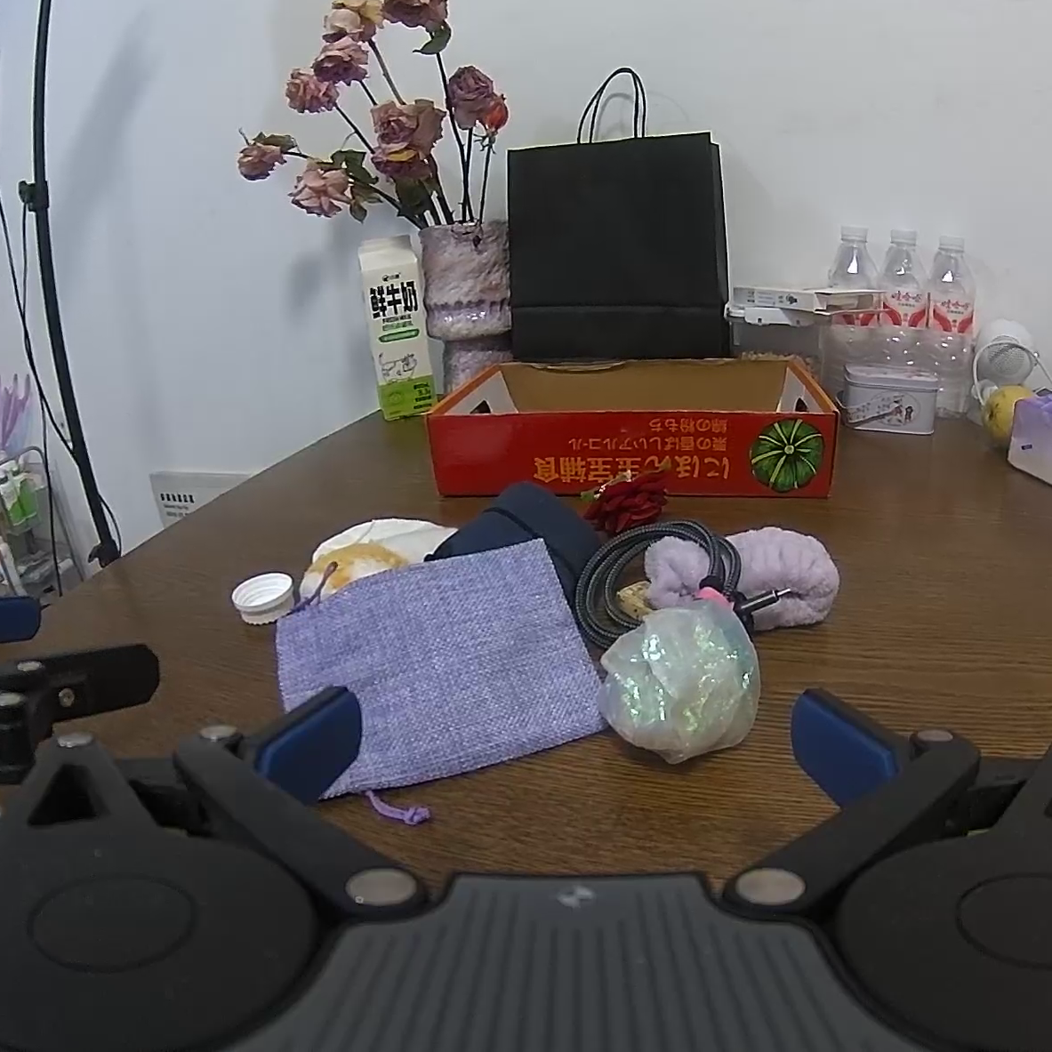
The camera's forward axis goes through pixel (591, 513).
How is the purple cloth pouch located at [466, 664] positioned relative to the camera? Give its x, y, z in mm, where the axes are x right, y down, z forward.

-49, 55, 279

